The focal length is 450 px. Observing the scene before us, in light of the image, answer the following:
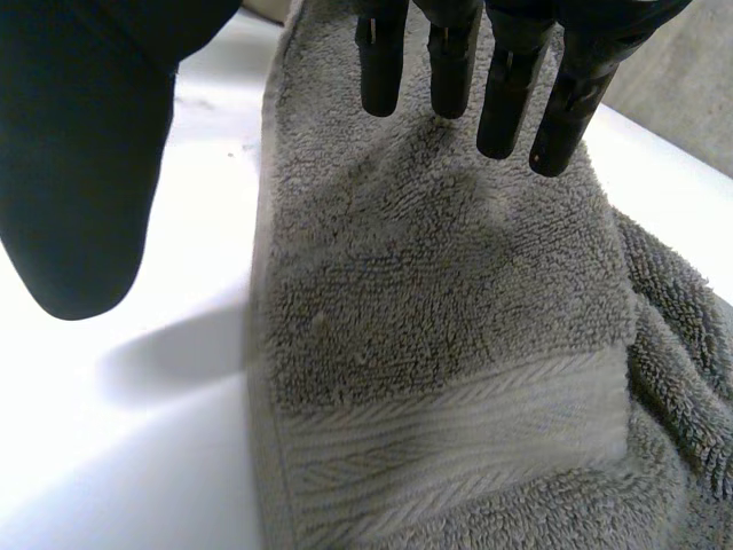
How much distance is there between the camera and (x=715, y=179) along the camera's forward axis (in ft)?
1.878

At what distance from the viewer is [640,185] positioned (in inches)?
16.81

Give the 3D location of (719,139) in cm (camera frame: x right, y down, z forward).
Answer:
(49.3, -18.2, 61.6)

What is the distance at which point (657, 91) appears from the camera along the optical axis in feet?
2.130

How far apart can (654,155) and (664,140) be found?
15.3 cm

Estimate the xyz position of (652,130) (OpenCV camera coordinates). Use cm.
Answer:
(43.3, -21.1, 66.7)

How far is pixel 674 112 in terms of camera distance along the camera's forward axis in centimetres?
64.4

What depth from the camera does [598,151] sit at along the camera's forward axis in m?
0.460

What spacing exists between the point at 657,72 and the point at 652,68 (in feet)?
0.035

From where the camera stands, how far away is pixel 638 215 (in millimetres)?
360

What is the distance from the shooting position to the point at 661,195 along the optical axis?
425mm

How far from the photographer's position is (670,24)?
61.9cm
